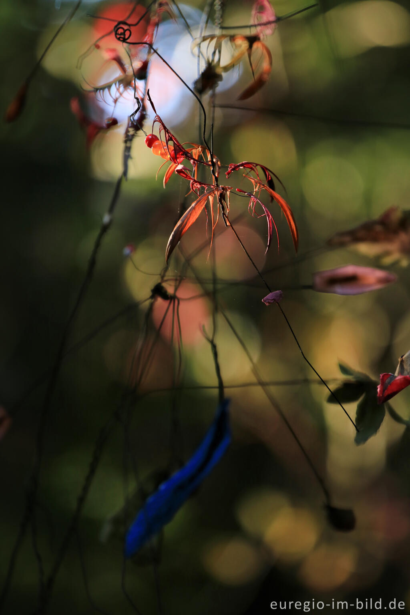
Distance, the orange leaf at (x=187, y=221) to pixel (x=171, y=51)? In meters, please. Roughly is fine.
roughly 0.21 m
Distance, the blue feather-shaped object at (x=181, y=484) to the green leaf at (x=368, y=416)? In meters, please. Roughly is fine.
roughly 0.10 m
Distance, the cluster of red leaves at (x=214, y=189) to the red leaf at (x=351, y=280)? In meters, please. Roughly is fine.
roughly 0.09 m
